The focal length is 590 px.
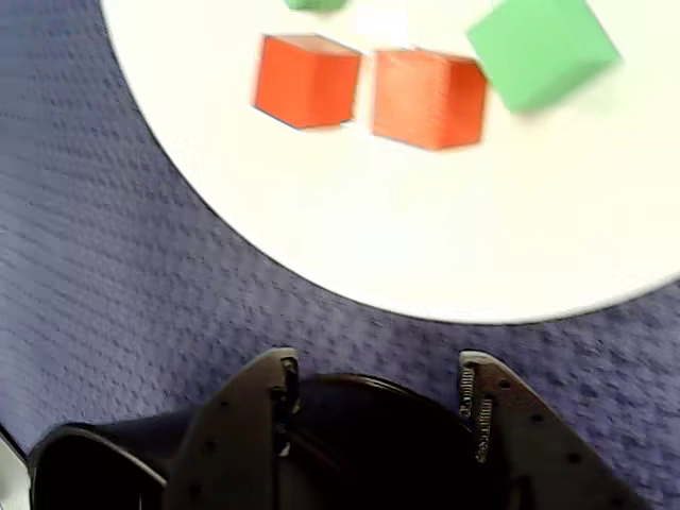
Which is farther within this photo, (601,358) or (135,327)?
(135,327)

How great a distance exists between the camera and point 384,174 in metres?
0.171

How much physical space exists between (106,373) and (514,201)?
0.238 metres

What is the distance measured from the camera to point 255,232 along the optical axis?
179 mm

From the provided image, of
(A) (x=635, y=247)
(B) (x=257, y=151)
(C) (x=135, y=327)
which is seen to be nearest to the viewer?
(A) (x=635, y=247)

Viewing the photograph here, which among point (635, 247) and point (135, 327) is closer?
point (635, 247)

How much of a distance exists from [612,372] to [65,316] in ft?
0.942

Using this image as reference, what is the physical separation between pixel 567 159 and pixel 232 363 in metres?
0.156

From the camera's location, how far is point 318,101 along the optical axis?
163 millimetres

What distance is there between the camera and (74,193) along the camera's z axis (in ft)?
0.882

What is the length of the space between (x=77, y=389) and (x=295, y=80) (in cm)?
25.2

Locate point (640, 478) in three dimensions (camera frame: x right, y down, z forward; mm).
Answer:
(76, 67, 143)

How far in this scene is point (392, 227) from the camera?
6.60 inches

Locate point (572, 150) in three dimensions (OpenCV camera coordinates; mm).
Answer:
(47, -25, 136)

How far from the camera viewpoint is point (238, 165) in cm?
18.6

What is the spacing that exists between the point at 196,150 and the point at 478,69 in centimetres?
10.1

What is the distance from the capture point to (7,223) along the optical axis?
30.9cm

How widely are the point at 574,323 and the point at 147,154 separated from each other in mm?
188

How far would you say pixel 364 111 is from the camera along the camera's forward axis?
0.173 meters

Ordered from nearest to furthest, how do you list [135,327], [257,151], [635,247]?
[635,247] < [257,151] < [135,327]

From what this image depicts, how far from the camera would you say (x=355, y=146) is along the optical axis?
0.176m

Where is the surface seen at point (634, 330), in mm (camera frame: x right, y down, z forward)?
(66, 21, 138)

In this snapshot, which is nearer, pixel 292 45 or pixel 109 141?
pixel 292 45
